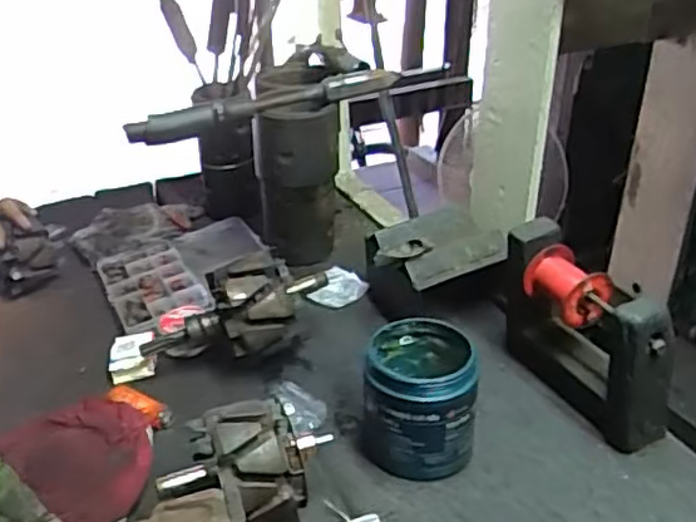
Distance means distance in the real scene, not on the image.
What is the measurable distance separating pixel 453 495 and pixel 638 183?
0.78 meters

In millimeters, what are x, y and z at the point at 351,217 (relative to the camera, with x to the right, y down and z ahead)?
(5, -61, 1032)

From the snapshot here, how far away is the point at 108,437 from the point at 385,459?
0.797ft

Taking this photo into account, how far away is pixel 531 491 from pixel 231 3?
65.9 centimetres

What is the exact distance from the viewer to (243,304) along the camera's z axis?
692 mm

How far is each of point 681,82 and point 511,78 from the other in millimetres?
316

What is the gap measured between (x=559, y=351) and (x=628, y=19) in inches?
23.53

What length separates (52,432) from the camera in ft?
2.15

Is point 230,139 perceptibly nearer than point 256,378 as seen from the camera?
No

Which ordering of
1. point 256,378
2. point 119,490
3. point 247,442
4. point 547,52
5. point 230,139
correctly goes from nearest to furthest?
point 247,442
point 119,490
point 256,378
point 547,52
point 230,139

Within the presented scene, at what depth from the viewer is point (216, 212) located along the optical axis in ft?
3.39

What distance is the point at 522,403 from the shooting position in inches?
27.05

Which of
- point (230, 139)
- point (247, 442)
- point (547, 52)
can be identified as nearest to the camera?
point (247, 442)

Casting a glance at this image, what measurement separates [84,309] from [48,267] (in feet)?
0.27

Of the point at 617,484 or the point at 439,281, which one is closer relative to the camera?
the point at 617,484

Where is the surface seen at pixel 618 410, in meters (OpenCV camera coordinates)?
(0.224, 0.124, 0.620)

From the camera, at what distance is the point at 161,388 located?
0.72 m

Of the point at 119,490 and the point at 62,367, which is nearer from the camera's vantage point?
the point at 119,490

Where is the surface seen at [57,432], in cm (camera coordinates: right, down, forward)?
(-26.7, 15.7, 65.5)

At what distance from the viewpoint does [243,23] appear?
98.3 cm

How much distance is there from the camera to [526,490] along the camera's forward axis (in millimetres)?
600

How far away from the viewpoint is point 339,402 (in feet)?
2.28

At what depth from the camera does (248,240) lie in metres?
0.94
